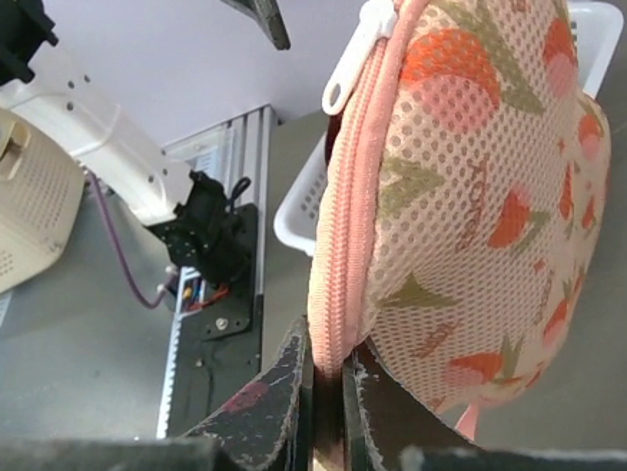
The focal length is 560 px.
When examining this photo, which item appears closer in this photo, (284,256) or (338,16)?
(284,256)

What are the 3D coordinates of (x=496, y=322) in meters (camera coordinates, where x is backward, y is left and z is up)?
(-0.159, -0.053, -0.025)

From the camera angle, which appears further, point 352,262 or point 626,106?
point 626,106

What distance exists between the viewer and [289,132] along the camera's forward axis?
85.5 centimetres

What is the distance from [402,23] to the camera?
4.68 inches

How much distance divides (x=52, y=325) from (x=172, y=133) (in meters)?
0.359

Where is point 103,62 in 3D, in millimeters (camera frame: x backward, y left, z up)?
(-858, 310, 257)

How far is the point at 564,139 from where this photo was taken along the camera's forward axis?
16.4 centimetres

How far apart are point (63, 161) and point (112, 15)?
0.898 feet

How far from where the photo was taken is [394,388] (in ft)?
0.318

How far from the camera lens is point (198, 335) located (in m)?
0.688

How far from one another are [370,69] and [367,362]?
0.059 m

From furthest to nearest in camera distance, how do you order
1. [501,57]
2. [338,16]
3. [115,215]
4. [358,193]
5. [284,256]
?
[115,215], [338,16], [284,256], [501,57], [358,193]

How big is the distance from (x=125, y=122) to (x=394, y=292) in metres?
0.482

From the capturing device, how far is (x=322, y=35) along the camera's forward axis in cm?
82.7

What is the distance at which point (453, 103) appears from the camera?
0.398 ft

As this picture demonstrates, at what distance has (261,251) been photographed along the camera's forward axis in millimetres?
729

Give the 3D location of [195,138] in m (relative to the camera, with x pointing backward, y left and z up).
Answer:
(-0.952, 0.195, 0.161)

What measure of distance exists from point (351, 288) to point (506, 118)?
6.0 cm

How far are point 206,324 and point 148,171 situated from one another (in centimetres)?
21.3

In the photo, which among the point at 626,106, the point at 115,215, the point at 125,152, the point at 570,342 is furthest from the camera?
the point at 115,215

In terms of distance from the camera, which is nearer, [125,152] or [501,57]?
[501,57]

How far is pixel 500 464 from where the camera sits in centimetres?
3.2
